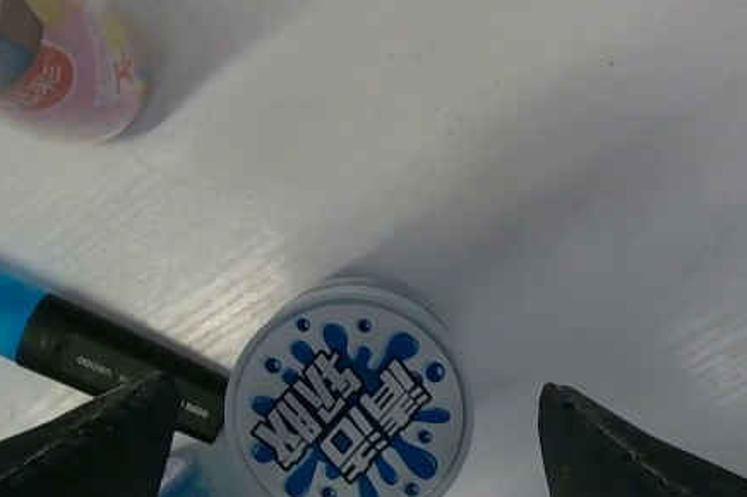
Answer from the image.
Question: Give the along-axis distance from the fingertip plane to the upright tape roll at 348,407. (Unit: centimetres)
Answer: 0.8

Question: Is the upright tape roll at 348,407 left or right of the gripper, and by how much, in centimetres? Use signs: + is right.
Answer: -0.2

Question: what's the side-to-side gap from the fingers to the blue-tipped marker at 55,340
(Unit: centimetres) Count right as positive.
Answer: -10.4

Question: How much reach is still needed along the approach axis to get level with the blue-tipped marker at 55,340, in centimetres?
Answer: 5.5

